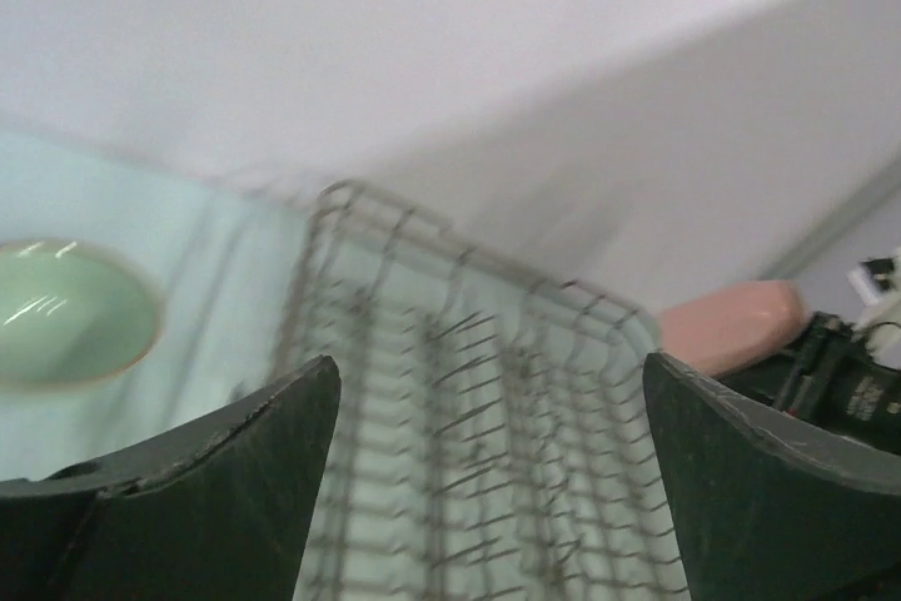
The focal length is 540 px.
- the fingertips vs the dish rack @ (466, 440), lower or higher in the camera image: higher
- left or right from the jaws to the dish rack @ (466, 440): left
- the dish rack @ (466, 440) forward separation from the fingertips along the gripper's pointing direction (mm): 149
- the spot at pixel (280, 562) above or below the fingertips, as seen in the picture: below
